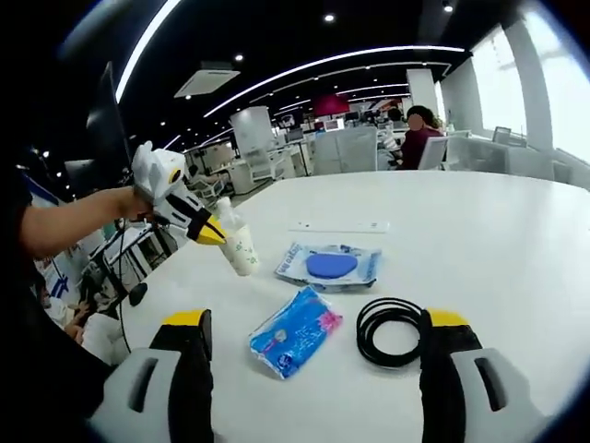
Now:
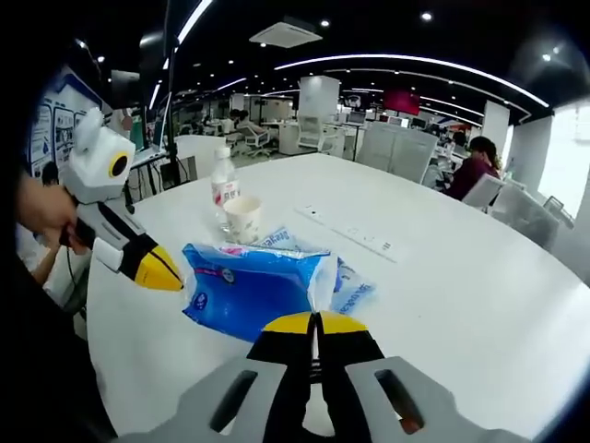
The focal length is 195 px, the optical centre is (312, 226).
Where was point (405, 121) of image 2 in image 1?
[340, 121]
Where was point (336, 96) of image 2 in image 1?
[268, 121]
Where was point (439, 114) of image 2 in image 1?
[367, 100]
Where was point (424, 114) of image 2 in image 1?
[354, 106]
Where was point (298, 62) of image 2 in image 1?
[224, 102]
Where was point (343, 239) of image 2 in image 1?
[340, 234]
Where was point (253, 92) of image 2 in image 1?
[191, 146]
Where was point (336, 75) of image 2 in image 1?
[261, 102]
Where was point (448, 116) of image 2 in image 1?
[376, 98]
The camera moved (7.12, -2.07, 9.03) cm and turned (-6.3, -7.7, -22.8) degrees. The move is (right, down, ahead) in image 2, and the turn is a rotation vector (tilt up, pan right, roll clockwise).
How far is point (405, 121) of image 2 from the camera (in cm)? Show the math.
Match in image 1: (340, 121)
Lens distortion: too large to triangulate
Depth by eye ≈ 260.0 cm
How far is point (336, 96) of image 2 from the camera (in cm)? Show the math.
Match in image 1: (268, 121)
Lens distortion: too large to triangulate
Depth by eye ≈ 437.0 cm
